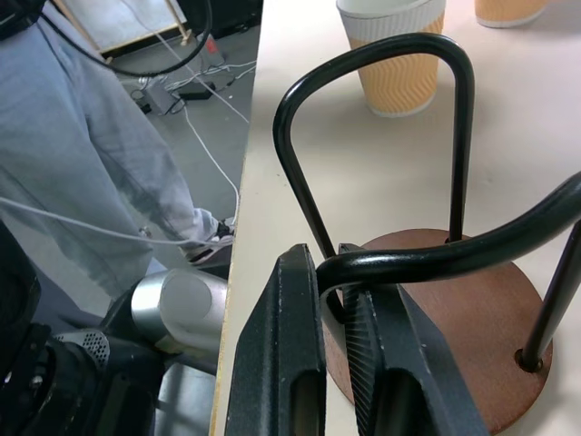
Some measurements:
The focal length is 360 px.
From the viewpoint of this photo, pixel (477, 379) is 0.150 m away.
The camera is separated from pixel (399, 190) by 0.230 m.
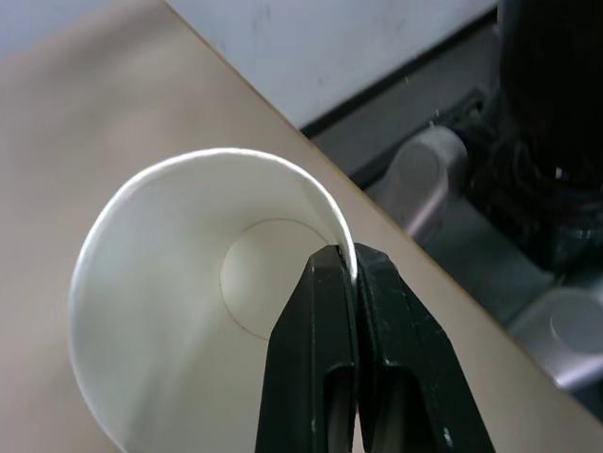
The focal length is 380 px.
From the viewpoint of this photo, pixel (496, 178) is 0.408 m away.
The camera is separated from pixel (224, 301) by 0.153 m.
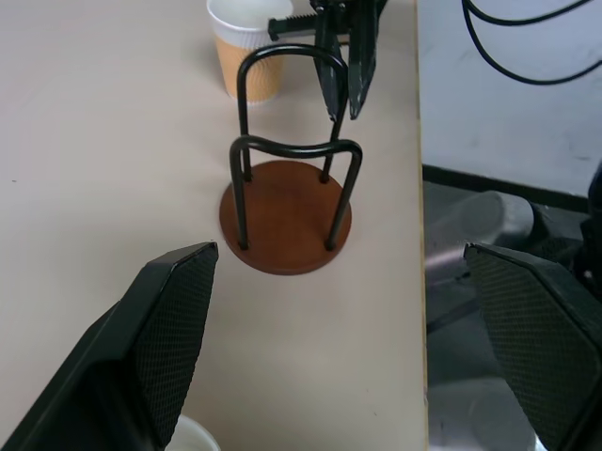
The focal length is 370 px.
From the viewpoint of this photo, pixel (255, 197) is 0.300 m away.
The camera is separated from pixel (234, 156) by 0.199 m.
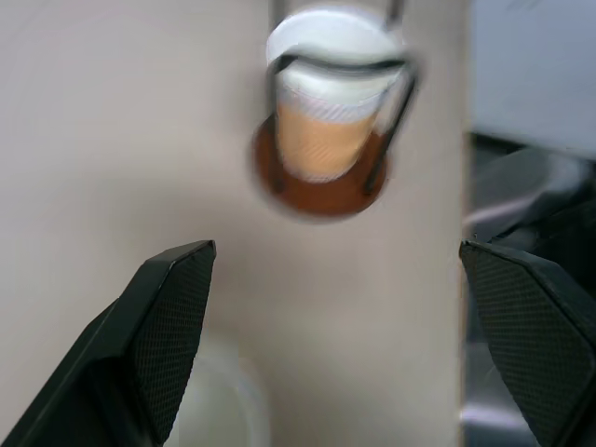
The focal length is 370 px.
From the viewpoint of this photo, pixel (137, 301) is 0.067 m away.
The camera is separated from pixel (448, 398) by 0.216 m.
